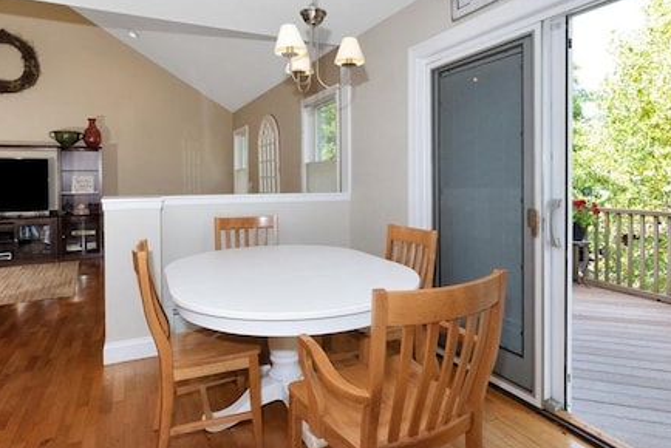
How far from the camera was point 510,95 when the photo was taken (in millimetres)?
2243

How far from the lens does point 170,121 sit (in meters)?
7.04

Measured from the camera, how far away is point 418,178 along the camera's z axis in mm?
2873

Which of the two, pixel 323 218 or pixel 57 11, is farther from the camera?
pixel 57 11

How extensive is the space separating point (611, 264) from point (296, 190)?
336 centimetres

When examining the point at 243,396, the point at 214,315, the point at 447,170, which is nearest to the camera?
the point at 214,315

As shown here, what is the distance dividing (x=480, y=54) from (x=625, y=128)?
3627 millimetres

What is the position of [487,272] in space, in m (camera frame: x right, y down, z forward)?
(0.87, 0.27, 2.57)

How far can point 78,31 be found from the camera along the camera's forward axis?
634 centimetres

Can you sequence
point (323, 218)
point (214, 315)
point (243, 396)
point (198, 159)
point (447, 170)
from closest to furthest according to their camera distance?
point (214, 315)
point (243, 396)
point (447, 170)
point (323, 218)
point (198, 159)

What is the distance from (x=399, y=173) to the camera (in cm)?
305

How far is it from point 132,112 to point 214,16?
4.36m

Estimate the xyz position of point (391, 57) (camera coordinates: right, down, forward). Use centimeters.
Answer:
(40, -118, 302)

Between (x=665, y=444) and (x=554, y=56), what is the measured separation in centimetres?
177

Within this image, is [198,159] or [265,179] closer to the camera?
[265,179]

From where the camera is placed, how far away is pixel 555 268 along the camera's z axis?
2.15 m

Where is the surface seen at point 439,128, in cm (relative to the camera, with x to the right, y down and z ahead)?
(66, -61, 276)

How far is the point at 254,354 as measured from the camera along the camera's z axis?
1895mm

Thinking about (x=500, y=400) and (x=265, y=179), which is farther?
(x=265, y=179)

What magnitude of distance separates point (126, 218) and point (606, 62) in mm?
5295

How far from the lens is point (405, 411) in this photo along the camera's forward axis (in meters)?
1.42

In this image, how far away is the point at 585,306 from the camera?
13.1 ft

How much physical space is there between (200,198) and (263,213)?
50 cm
